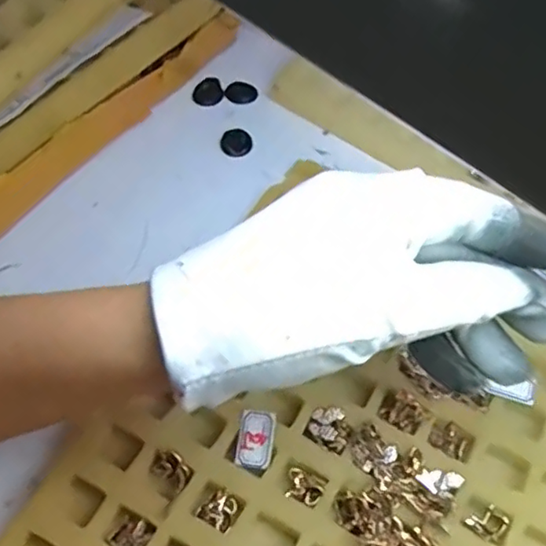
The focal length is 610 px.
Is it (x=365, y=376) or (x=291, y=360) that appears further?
(x=365, y=376)

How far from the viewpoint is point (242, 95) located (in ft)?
1.312

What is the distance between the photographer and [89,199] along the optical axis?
0.373 m

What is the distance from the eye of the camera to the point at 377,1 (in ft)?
1.865

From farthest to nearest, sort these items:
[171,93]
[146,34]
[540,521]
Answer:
1. [171,93]
2. [146,34]
3. [540,521]

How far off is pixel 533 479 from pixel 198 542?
14.5 centimetres

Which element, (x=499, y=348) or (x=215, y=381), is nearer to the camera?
(x=215, y=381)

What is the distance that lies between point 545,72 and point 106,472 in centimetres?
62.3

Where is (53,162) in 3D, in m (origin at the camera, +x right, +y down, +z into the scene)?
(-0.117, -0.059, 0.326)

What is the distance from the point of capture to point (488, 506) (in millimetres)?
259

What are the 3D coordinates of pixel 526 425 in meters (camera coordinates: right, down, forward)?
(0.115, 0.069, 0.277)

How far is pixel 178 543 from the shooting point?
24.3 cm

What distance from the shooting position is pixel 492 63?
64.6 cm

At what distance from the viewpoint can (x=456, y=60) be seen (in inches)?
25.08

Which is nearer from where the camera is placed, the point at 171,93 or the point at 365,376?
the point at 365,376

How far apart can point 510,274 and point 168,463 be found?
0.520 ft

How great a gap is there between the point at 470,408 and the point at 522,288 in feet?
0.348

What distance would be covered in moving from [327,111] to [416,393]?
0.680ft

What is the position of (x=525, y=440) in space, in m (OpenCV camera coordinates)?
(0.113, 0.075, 0.273)

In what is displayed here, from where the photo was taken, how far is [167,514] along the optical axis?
0.801 ft

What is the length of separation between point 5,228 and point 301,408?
0.184 meters

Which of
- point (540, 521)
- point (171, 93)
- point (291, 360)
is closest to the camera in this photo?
point (291, 360)

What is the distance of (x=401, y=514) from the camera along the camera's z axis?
9.92 inches
